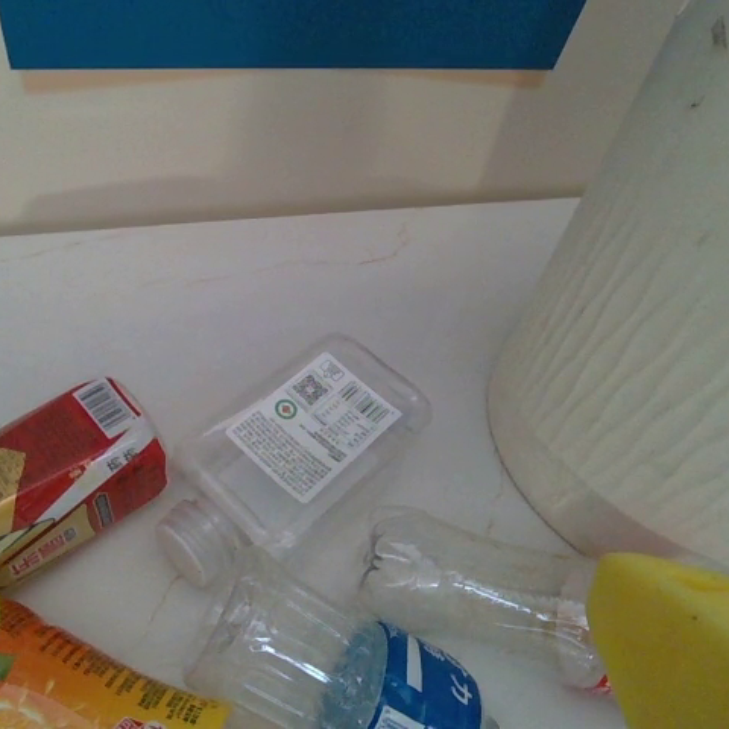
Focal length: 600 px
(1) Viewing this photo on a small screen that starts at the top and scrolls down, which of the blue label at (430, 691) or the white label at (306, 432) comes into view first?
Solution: The white label
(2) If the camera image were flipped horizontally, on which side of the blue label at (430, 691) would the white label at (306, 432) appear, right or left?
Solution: Right
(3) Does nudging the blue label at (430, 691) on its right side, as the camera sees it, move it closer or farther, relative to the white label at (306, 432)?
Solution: Closer
